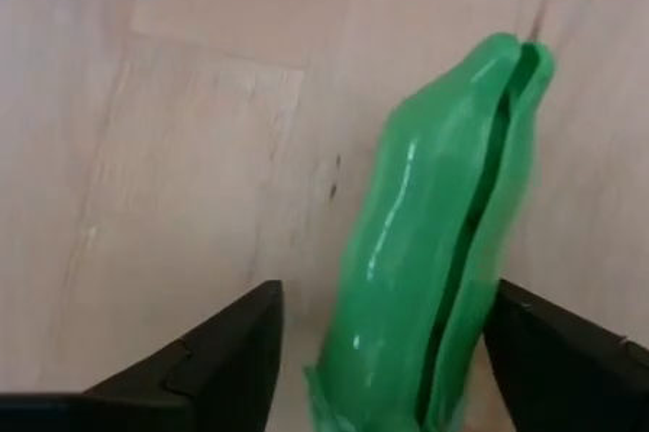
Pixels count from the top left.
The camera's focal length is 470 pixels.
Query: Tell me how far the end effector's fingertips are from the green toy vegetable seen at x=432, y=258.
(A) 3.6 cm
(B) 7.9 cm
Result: (A) 3.6 cm
